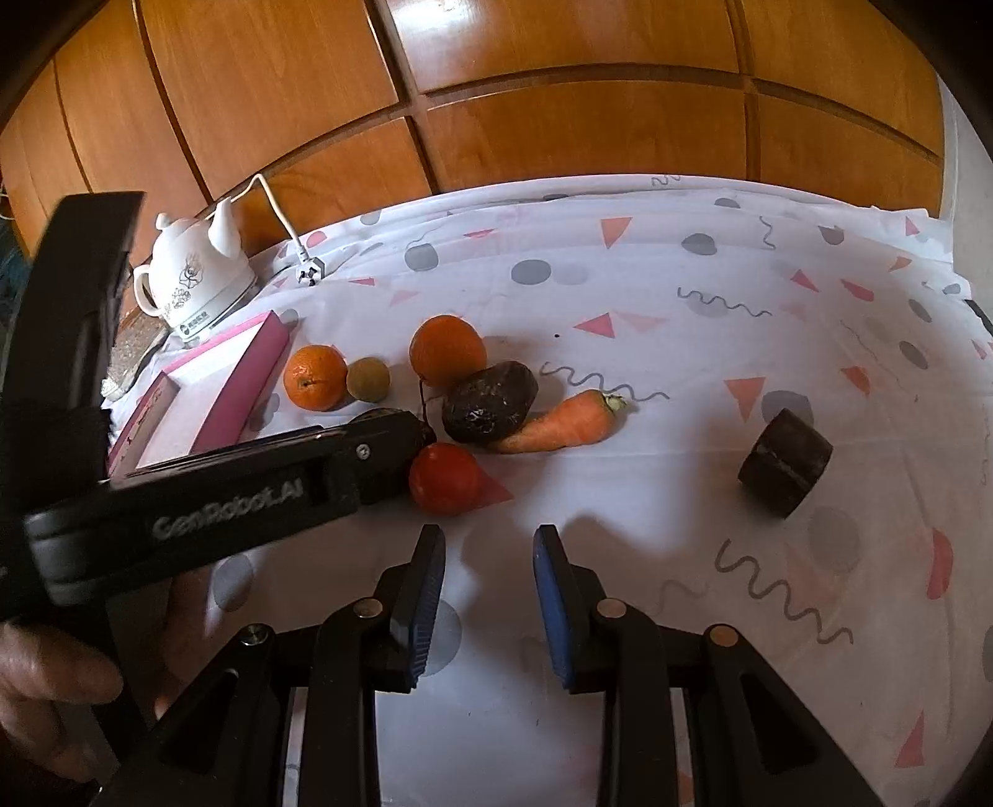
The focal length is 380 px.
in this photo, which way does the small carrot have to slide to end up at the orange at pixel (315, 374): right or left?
Left
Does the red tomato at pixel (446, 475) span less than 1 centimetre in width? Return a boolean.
False
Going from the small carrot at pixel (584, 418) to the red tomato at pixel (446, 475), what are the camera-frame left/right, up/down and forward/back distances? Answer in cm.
5 centimetres left, 2 centimetres down and 1 centimetre back
